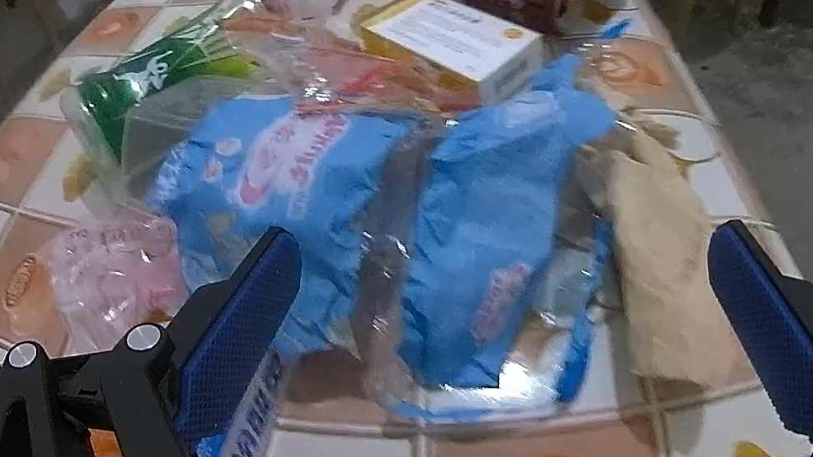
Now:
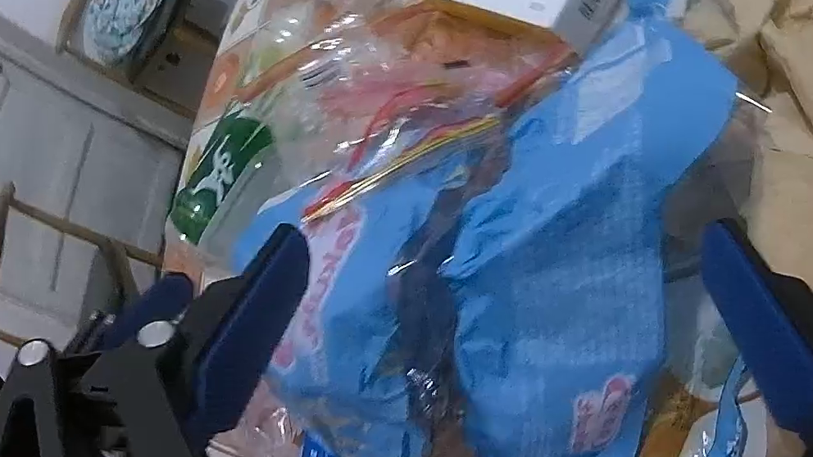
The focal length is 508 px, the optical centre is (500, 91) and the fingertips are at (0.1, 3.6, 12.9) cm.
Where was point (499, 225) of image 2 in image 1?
[470, 143]
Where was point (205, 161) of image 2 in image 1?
[131, 62]
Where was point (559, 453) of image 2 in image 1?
[464, 324]
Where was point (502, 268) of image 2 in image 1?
[472, 164]
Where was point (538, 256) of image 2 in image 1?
[497, 162]
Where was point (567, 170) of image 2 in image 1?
[515, 128]
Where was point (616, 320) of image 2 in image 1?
[527, 224]
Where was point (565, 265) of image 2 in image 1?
[507, 177]
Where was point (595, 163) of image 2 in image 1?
[538, 123]
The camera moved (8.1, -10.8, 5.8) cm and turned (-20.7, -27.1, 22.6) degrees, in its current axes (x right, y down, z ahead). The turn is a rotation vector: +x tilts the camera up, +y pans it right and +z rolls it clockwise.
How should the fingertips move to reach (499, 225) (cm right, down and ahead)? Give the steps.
Match in image 1: (470, 143)
Lens distortion: small
Without the rotation = (470, 143) rotated by (20.7, 27.1, -22.6) degrees = (708, -90)
Disparity in y = -90 - 225 = -315 px
Pixels from centre = -90 - 91 = -181 px
Depth = (focal length * move down - pixels from centre * move ahead) / disparity = (508 * (-10.8) - (-181) * 5.8) / (-315) = (-5486.4 - (-1049.8)) / (-315) = -4436.6 / (-315) = 14.1 cm
Right of the camera = (x - centre x) * depth / focal length = (499 - 500) * 14.1 / 508 = 0.0 cm
Down from the camera = (y - centre y) * depth / focal length = (225 - 91) * 14.1 / 508 = 3.7 cm
Offset = (right, down, depth) - fingertips = (0.0, 3.7, 14.1) - (0.1, 3.6, 12.9) = (-0.1, 0.1, 1.2) cm
Between the fingers? maybe
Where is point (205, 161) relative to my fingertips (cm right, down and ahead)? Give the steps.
Match in image 1: (131, 62)
Lens distortion: too large to triangulate
Estimated depth ≈ 28.1 cm
Right of the camera ≈ -18.8 cm
Down from the camera ≈ 4.5 cm
Offset = (right, down, depth) - fingertips = (-18.8, 4.5, 28.1) - (0.1, 3.6, 12.9) = (-18.9, 0.9, 15.2) cm
Between the fingers? no
